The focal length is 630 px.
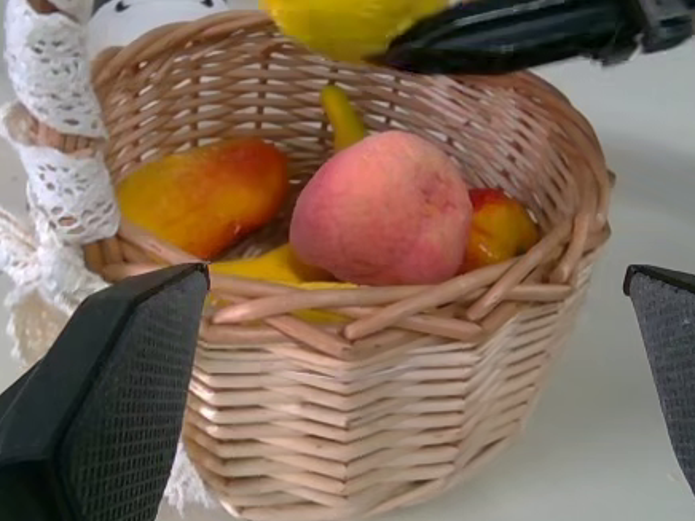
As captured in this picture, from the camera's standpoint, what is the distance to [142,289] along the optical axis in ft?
0.275

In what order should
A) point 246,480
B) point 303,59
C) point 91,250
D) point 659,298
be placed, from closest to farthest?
point 659,298
point 91,250
point 246,480
point 303,59

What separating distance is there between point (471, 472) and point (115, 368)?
17.3 cm

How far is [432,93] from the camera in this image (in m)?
0.286

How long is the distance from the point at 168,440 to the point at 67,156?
0.080m

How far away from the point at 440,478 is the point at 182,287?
0.473 feet

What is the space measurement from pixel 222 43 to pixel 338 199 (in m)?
0.106

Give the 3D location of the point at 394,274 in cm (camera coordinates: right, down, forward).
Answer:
(1.6, 0.5, 21.6)

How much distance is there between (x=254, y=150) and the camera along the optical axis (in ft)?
0.941

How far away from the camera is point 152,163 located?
0.261m

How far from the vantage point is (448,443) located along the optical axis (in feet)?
0.638

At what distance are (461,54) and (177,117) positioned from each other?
5.94 inches

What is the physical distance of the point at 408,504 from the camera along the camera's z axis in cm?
21.1

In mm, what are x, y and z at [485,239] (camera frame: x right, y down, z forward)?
(53, -8, 244)

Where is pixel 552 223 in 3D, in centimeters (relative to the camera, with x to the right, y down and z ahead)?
(8.1, -1.4, 24.7)

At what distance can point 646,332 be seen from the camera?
3.93 inches

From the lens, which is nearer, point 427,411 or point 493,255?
point 427,411

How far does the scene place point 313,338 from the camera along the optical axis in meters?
0.148

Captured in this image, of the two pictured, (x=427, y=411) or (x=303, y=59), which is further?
(x=303, y=59)

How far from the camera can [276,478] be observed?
19.1 cm

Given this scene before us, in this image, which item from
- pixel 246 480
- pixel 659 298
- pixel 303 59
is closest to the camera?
pixel 659 298

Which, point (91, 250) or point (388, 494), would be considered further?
point (388, 494)

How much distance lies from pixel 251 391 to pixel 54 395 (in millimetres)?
102
